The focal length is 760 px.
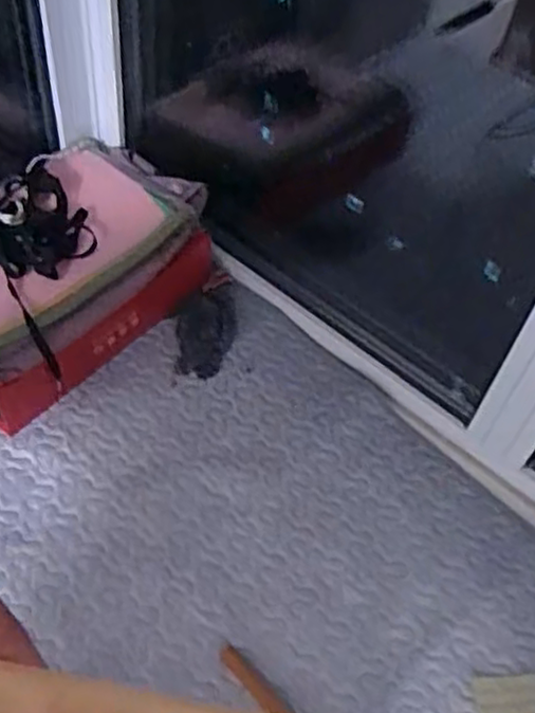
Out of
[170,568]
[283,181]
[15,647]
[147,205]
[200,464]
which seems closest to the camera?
[15,647]

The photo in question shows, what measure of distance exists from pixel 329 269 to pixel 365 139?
0.729 ft

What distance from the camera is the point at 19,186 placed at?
3.090 ft

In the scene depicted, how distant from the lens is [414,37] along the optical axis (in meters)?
1.489

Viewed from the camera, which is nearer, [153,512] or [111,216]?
[153,512]

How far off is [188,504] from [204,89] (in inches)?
23.86

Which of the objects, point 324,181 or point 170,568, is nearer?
point 170,568

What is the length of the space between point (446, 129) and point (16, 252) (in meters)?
0.733

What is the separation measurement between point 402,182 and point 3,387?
0.660 m

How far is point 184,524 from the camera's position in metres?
0.820

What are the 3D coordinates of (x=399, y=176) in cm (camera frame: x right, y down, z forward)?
(19.7, -27.3, 115.4)

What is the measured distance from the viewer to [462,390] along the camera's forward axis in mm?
927

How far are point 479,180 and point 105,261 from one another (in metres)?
0.656

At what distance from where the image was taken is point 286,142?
1.071m

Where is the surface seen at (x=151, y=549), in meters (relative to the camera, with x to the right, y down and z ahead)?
(-0.123, 0.203, 0.800)

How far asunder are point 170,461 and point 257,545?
13.9 cm

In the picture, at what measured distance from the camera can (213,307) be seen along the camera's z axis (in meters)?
0.993

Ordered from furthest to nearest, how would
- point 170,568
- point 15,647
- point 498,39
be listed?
1. point 498,39
2. point 170,568
3. point 15,647

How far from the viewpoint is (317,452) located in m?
0.890

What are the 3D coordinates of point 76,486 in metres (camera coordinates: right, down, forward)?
(-0.214, 0.144, 0.840)

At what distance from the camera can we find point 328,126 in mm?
1101

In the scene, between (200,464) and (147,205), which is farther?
(147,205)

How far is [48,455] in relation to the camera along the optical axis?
861 millimetres
